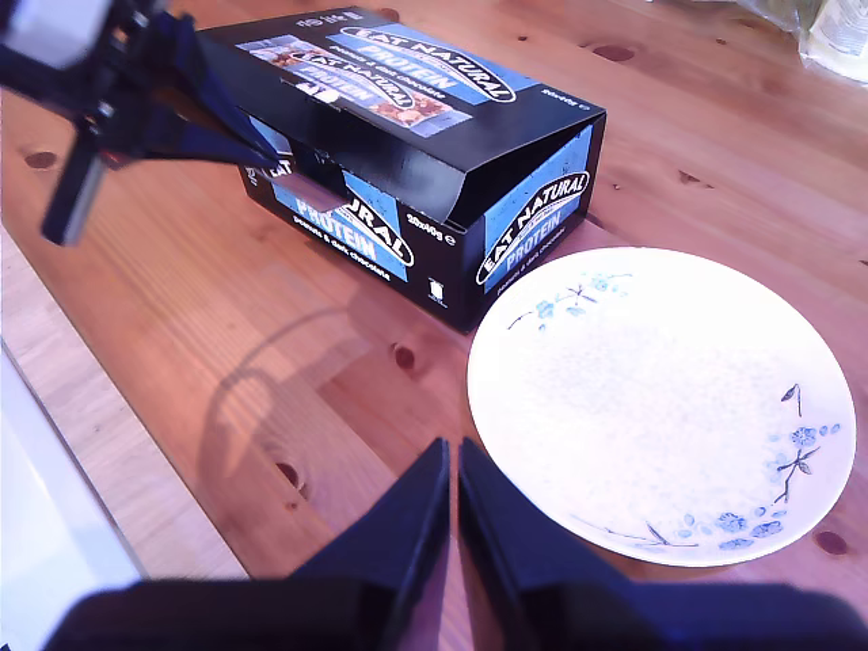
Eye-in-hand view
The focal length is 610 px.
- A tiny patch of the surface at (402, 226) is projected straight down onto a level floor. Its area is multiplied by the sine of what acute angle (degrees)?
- about 1°
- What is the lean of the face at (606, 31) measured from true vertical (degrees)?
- about 90°
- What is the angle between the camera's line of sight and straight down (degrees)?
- about 38°
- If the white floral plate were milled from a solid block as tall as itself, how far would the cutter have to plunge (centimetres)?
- about 3 cm
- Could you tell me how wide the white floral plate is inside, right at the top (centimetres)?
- about 18 cm
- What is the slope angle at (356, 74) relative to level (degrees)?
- about 11°
